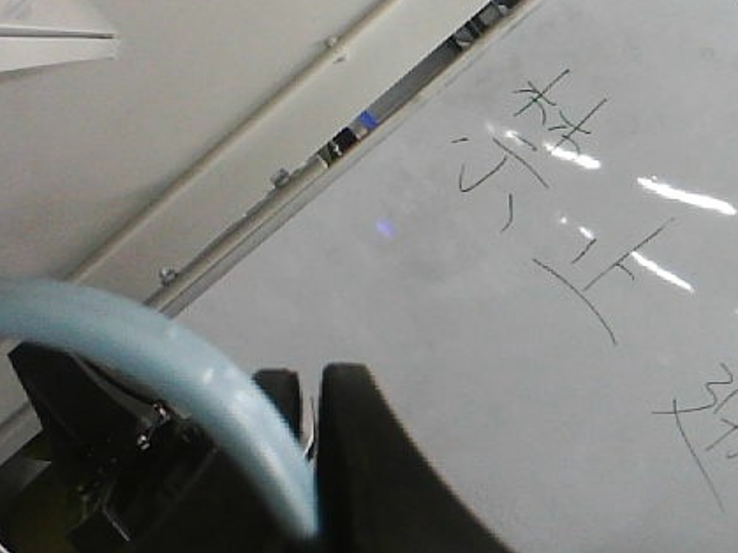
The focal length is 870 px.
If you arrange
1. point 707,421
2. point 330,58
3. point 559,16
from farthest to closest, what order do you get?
point 330,58, point 707,421, point 559,16

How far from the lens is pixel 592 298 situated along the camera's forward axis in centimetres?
111.7

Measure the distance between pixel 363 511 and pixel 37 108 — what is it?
1.279 m

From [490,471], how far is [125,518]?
0.822 metres

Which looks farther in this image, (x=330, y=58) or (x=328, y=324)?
(x=330, y=58)

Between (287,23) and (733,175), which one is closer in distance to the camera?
(733,175)

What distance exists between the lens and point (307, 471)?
8.8 centimetres

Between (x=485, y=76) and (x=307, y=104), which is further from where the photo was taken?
(x=307, y=104)

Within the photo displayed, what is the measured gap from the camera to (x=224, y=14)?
124.1 cm

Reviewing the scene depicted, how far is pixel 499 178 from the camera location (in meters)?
1.077

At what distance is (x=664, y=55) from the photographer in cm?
105.4

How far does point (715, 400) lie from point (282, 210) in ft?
1.966

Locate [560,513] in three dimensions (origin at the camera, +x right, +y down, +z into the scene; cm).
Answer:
(24.9, 30.5, 117.7)

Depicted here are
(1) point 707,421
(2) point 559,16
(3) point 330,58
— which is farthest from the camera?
(3) point 330,58

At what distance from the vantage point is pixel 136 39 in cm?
123.2

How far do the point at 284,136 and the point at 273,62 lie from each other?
0.368 feet

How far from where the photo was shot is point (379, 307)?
110.2 centimetres

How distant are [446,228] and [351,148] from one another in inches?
6.10

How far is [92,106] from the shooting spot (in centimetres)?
125.1

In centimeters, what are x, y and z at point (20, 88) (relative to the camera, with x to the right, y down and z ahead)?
(-50.4, -27.2, 122.1)

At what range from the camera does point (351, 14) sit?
49.99 inches

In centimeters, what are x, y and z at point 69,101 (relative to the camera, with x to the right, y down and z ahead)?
(-43.8, -25.7, 124.2)

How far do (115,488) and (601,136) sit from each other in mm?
825
